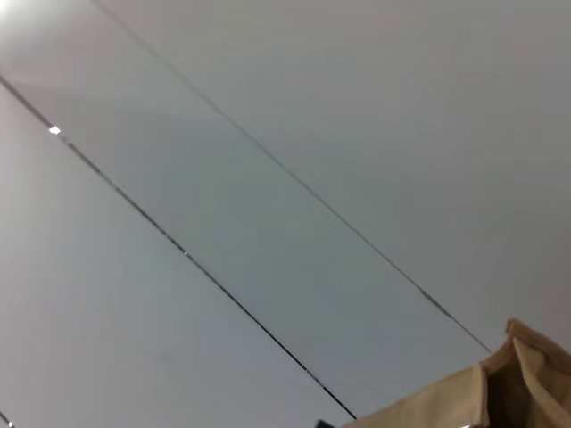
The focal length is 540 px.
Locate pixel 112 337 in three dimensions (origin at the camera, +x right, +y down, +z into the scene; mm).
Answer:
(-305, 209, 929)

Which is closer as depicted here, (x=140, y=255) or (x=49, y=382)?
(x=49, y=382)

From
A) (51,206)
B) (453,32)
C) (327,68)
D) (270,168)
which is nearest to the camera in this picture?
(453,32)

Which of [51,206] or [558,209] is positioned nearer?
[558,209]

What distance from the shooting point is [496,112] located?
52.5 cm

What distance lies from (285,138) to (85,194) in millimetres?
516

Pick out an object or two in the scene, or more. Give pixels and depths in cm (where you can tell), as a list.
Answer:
- grey tiled wall [268, 177]: 77.3 cm
- bag [500, 391]

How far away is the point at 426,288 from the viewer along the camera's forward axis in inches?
27.34

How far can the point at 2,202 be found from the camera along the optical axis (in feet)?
3.25

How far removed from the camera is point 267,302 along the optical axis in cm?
96.8

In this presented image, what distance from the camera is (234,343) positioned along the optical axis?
986 mm

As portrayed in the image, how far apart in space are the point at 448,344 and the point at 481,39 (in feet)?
1.31

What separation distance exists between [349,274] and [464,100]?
0.32 metres

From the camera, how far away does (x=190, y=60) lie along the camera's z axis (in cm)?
74.8

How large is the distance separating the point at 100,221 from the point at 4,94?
0.34m

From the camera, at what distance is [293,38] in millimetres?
627

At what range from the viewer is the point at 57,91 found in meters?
1.01

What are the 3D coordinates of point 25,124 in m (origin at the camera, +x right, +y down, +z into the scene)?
(-0.528, -0.180, 1.082)
